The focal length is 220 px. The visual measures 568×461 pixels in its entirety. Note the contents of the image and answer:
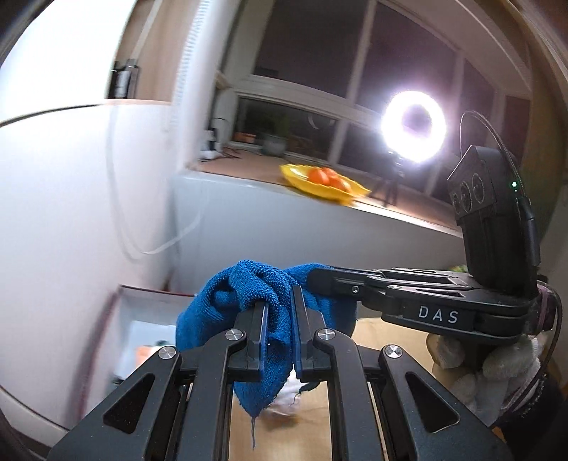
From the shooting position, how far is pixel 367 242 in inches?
28.73

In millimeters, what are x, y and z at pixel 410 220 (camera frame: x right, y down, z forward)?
(500, -59, 727)

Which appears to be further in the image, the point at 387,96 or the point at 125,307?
the point at 387,96

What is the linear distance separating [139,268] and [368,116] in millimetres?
1435

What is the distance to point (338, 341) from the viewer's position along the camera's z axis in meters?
0.070

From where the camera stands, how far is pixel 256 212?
64.6 centimetres

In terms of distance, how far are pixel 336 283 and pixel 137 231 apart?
422 mm

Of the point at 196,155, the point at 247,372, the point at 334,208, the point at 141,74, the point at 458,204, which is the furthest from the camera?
the point at 196,155

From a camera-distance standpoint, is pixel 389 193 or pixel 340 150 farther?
pixel 340 150

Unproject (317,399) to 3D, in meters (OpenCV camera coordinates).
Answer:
(0.069, 0.294, 0.307)

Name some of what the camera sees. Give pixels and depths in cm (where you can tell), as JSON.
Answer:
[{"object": "box", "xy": [141, 319], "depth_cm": 36.5}, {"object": "ring light", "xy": [413, 126]}, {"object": "blue towel", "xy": [219, 305], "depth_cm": 12.0}]

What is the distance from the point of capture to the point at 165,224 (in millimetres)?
556

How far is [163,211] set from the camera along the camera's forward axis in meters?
0.527

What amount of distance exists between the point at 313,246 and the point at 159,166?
0.523 meters

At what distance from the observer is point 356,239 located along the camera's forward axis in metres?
0.720

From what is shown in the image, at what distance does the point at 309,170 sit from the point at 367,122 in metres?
0.889

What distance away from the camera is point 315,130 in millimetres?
1216

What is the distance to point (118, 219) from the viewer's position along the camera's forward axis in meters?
0.305
